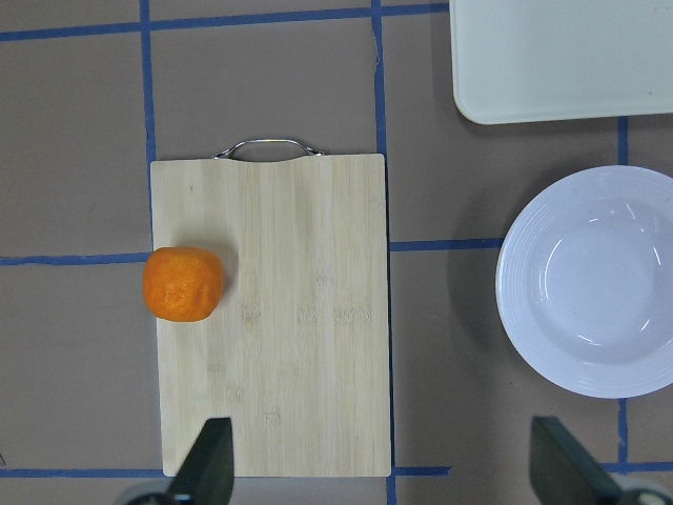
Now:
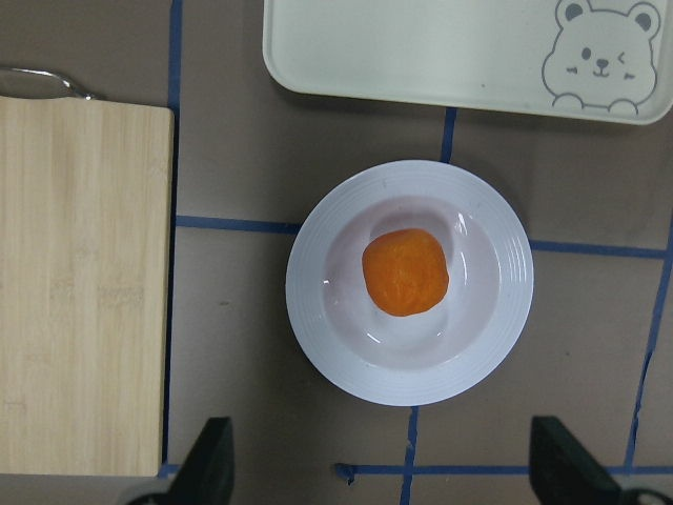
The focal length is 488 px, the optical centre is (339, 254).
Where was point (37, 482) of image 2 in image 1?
[288, 485]
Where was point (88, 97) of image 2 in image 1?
[319, 153]
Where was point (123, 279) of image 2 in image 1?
[352, 299]
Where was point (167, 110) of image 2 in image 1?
[381, 155]
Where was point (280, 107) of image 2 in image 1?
[469, 140]
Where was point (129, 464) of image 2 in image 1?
[366, 465]
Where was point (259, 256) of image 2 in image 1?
[462, 269]
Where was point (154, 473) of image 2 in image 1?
[387, 474]
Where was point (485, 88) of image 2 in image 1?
[653, 97]
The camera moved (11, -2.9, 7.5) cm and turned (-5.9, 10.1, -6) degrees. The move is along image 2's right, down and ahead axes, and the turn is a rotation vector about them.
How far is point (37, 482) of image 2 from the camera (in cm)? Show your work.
Match in image 1: (288, 485)
Lens distortion: small
With the camera's turn undone = (288, 485) rotated by (5.9, -10.1, 6) degrees = (181, 423)
Shift in x = 181 - 37 = 144 px
Pixels from centre = 181 - 339 = -158 px
Depth = (focal length * move right - pixels from centre * move ahead) / shift = (488 * 11 - (-158) * 7.5) / 144 = (5368 - (-1185)) / 144 = 6553 / 144 = 45.5 cm
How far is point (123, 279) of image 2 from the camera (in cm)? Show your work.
Match in image 1: (352, 299)
Lens distortion: small
With the camera's turn undone = (352, 299) rotated by (5.9, -10.1, 6) degrees = (263, 245)
Shift in x = 263 - 123 = 140 px
Pixels from centre = 263 - 339 = -76 px
Depth = (focal length * move right - pixels from centre * move ahead) / shift = (488 * 11 - (-76) * 7.5) / 140 = (5368 - (-570)) / 140 = 5938 / 140 = 42.4 cm
